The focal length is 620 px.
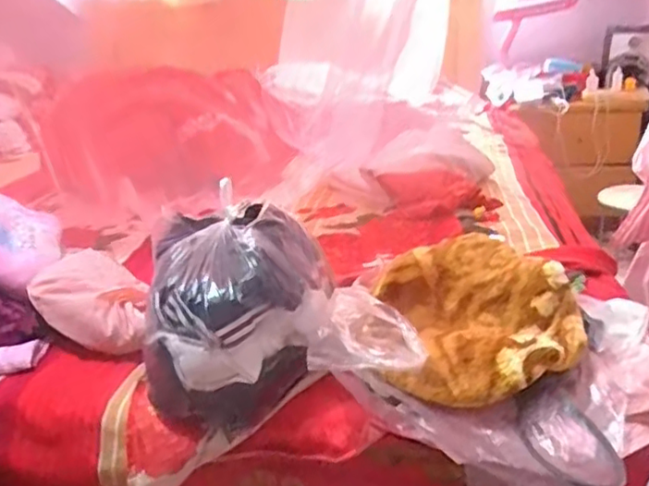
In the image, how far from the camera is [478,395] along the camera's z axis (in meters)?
0.660

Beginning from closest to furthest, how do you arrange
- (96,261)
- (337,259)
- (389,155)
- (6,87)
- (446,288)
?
(446,288)
(96,261)
(337,259)
(389,155)
(6,87)

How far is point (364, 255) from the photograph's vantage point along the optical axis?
112.6cm

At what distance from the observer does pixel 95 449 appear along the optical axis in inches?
30.14

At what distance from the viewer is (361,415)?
0.712 m

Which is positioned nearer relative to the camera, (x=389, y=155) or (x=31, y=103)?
(x=389, y=155)

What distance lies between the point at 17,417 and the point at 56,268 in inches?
9.35

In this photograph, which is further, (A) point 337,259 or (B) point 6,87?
(B) point 6,87

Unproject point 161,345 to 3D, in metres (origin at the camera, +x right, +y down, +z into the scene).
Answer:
(-0.190, 0.119, 0.723)

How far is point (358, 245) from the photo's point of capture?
114.0 cm

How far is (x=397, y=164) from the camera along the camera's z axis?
139.4 cm

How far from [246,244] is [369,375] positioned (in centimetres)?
20.7

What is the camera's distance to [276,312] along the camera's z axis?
710mm

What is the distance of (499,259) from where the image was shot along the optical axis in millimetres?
828

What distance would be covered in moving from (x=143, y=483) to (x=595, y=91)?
243.2cm

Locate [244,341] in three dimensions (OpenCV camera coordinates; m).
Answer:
(-0.088, 0.109, 0.686)

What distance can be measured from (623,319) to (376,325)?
1.102 ft

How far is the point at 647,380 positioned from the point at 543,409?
4.75 inches

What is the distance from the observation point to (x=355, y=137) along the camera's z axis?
1.521m

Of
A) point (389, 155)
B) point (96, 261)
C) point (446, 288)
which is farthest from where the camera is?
point (389, 155)

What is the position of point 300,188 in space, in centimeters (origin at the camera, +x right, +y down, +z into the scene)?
(-6.1, -13.5, 155.3)

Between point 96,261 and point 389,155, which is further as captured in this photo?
point 389,155

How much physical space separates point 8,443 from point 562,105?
2.269 metres
